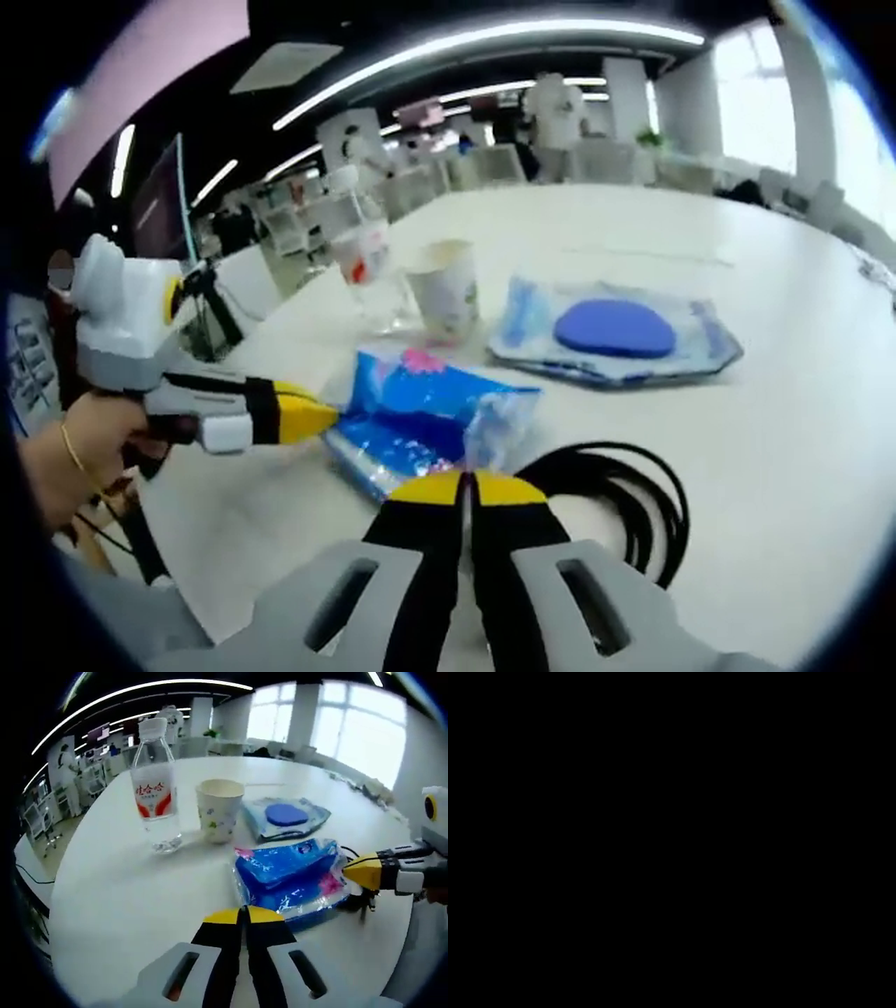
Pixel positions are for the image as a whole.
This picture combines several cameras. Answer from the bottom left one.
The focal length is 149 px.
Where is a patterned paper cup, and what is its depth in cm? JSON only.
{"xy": [218, 810], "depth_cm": 17.9}
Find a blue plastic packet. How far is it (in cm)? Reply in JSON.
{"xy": [293, 876], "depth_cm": 14.2}
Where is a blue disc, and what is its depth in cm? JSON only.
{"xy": [285, 816], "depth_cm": 28.9}
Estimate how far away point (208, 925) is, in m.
0.08
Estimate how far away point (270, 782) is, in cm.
50.6
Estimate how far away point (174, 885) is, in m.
0.16
